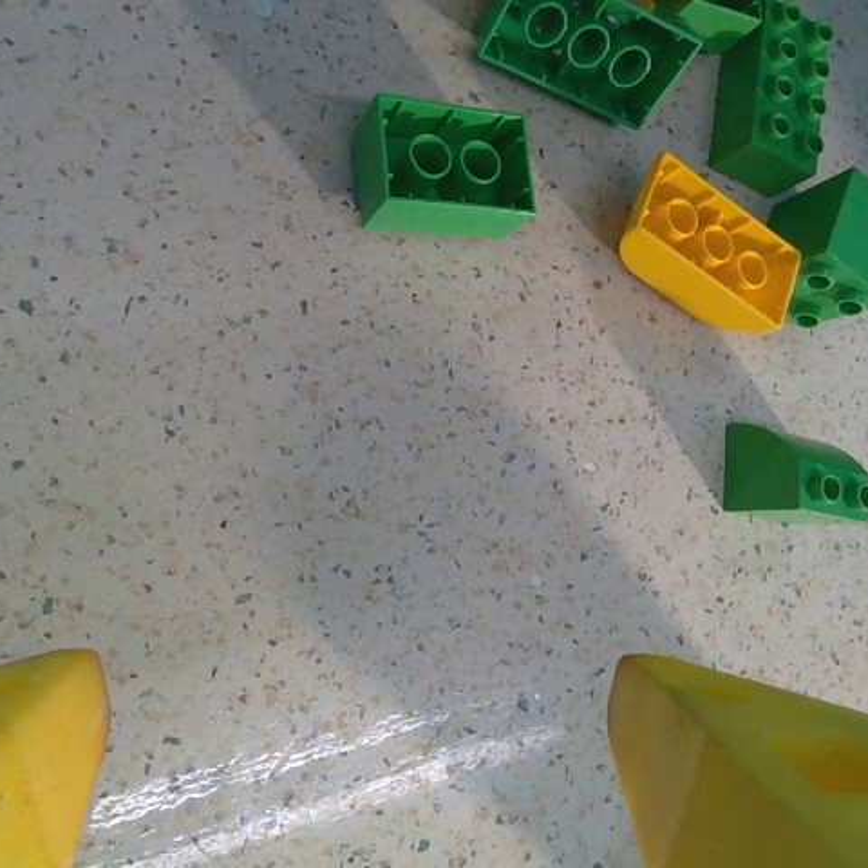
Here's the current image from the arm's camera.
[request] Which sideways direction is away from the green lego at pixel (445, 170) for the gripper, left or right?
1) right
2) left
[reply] 2) left
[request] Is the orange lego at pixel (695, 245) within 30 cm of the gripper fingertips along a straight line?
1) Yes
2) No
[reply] 1) Yes
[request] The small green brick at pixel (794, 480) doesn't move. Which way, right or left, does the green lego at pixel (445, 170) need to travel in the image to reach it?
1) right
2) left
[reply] 1) right
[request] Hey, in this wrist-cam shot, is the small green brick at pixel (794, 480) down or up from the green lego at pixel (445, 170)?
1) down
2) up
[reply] 1) down
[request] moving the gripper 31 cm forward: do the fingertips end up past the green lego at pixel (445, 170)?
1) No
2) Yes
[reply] 2) Yes
